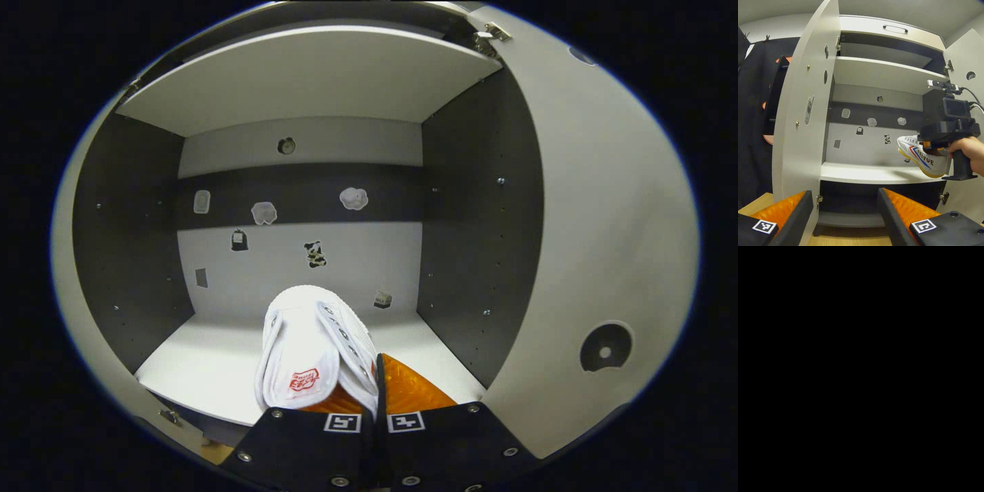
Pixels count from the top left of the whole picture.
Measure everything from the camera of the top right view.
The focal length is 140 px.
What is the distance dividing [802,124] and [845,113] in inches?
17.21

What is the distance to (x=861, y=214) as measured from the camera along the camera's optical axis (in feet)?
1.354

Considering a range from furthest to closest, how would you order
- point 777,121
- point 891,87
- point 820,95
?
point 891,87
point 820,95
point 777,121

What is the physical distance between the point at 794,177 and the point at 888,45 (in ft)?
2.076

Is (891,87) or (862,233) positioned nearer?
(862,233)

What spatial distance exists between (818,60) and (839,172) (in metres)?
0.380

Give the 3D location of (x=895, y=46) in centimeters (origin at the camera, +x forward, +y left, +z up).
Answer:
(52.0, -16.3, 38.5)

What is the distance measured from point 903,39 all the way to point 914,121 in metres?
0.446

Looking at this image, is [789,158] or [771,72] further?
[771,72]

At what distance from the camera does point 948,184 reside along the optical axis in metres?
0.378

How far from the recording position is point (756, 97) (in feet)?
2.319

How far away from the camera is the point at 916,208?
9.2 cm

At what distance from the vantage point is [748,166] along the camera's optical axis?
2.123 ft

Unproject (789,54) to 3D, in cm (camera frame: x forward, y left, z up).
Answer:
(78.2, 48.9, 56.1)

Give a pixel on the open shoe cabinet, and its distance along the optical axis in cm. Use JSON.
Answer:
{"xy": [872, 100], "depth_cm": 64.9}

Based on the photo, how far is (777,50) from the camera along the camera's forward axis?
0.764m

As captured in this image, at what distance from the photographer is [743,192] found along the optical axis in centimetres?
56.2

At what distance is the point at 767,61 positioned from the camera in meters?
0.743
